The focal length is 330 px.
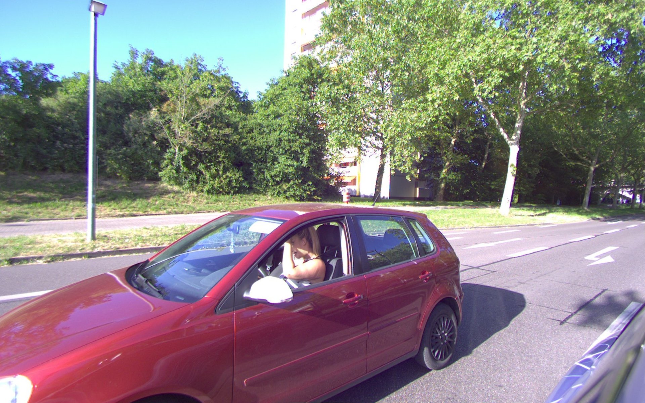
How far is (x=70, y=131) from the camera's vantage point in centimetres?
1794

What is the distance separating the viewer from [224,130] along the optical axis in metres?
20.1

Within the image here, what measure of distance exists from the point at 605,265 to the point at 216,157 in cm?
1906

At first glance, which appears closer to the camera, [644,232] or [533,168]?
[644,232]

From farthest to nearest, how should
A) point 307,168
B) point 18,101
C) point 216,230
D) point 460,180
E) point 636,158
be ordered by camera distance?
point 636,158 > point 460,180 > point 307,168 > point 18,101 > point 216,230

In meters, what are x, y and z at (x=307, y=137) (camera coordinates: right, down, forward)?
(-0.73, -4.12, 23.62)

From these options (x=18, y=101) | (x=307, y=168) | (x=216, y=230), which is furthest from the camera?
(x=307, y=168)

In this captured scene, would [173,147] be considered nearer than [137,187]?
No

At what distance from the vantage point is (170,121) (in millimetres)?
20419

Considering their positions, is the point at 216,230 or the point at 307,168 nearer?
the point at 216,230

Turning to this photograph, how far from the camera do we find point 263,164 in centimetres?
2236

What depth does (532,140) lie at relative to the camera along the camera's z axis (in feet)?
148

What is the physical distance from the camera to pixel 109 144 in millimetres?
18685

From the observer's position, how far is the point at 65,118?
18.7m

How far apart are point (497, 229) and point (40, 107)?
26750 mm

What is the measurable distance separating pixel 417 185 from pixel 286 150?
34.4 m

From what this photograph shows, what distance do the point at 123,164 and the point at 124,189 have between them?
174 cm

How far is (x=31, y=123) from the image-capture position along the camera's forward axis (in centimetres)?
1725

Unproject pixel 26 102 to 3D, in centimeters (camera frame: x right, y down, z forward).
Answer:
(-1432, -449, 1635)

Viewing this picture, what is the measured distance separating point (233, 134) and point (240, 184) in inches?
129

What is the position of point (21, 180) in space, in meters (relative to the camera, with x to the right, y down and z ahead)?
(-14.46, -0.79, 16.25)

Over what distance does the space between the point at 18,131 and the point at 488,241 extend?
855 inches

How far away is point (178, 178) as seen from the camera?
19096 millimetres
